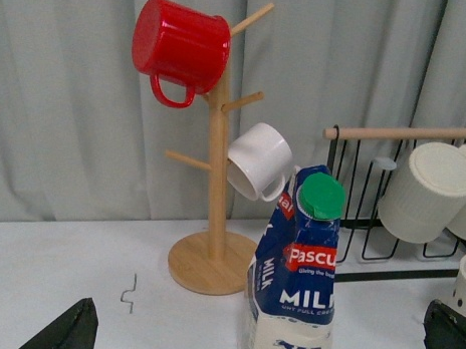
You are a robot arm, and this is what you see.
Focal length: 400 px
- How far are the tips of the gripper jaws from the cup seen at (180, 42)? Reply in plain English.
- The separation between the fingertips and the cup seen at (180, 42) measures 29.5 cm.
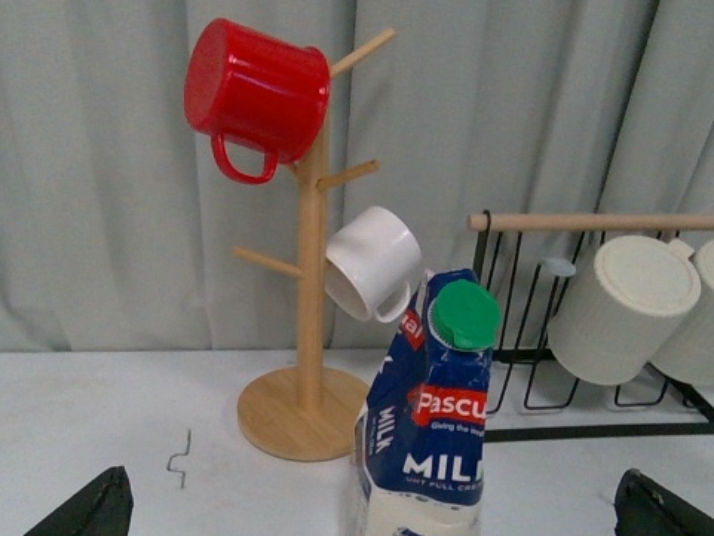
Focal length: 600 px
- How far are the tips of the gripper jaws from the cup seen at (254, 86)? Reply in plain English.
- The separation between the fingertips and the cup seen at (254, 86) measures 29.4 cm.
